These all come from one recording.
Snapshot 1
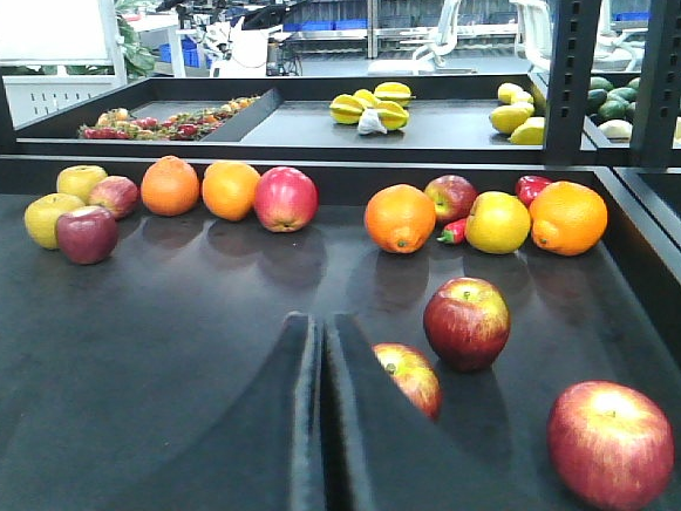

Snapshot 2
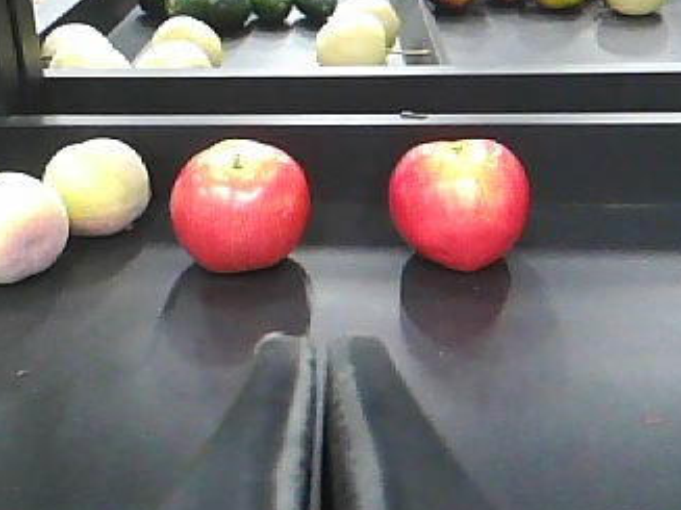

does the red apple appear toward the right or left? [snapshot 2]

right

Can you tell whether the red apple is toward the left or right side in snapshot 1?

right

